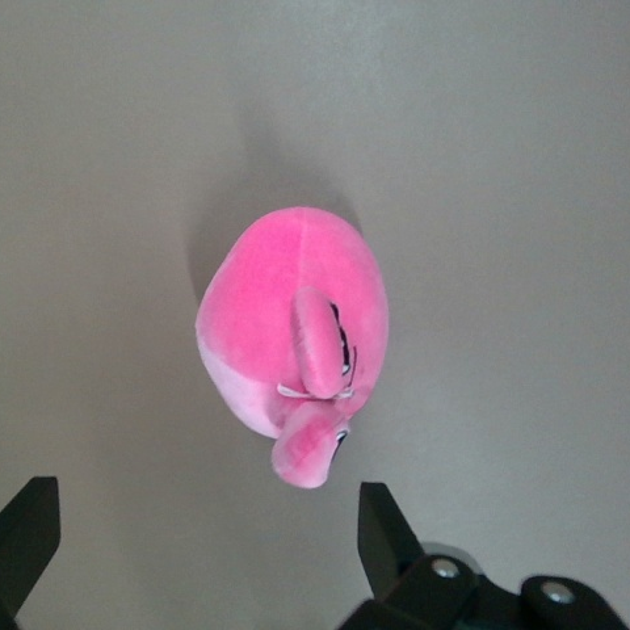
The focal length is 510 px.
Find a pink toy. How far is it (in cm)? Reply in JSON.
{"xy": [294, 315], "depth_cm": 29.1}
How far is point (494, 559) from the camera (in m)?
0.495
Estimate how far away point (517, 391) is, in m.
0.446
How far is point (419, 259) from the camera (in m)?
0.430
